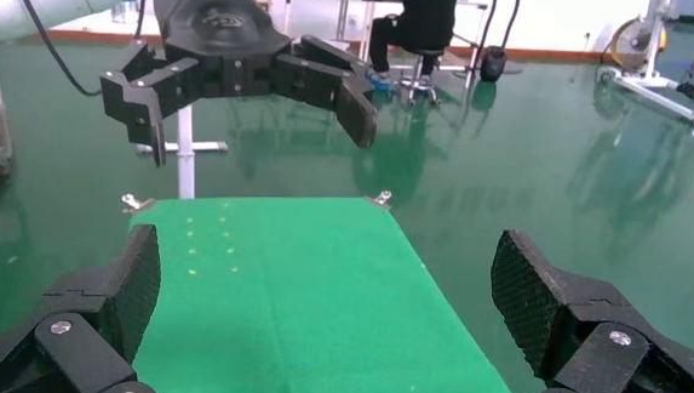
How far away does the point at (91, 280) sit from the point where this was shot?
Approximately 4.4 inches.
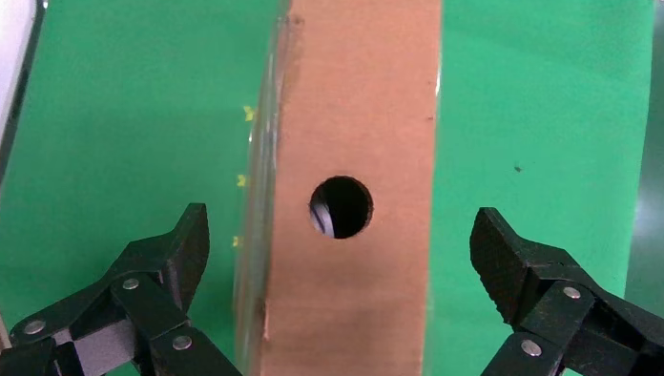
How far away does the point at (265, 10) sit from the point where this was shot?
Approximately 12.5 inches.
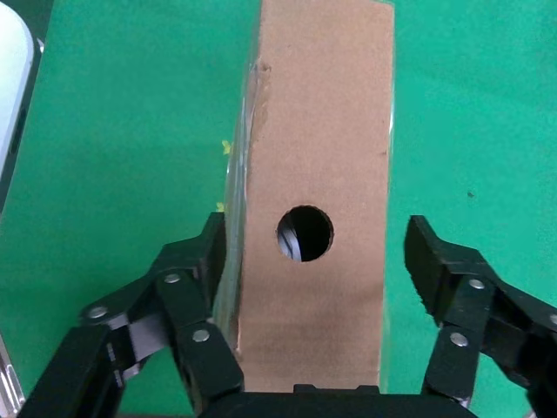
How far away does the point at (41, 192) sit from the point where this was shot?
Approximately 13.1 inches.
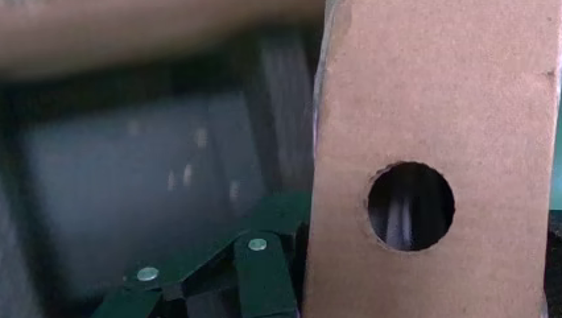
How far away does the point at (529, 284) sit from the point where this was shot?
Approximately 4.3 inches.
